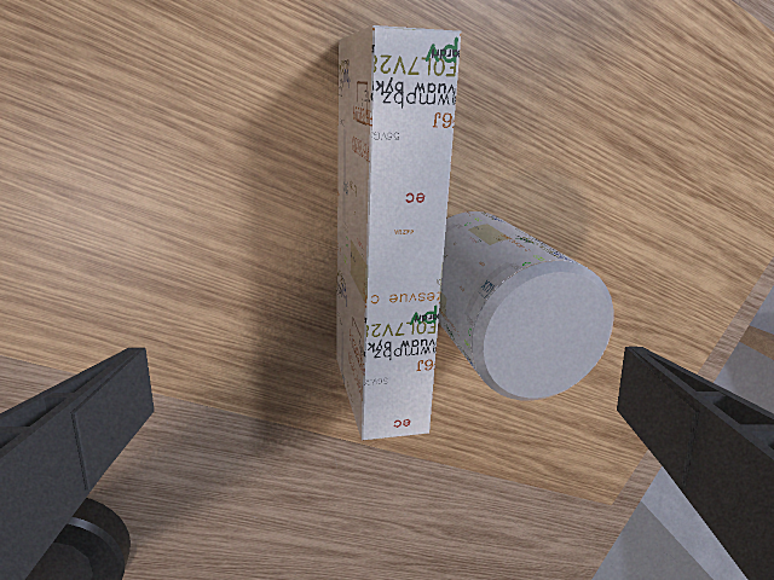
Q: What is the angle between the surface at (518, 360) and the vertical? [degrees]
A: 90
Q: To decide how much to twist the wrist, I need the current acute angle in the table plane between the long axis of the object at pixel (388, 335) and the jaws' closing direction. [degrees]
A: 88
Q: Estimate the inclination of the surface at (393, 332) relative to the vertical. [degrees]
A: 90
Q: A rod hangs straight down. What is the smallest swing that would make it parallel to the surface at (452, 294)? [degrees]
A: 0
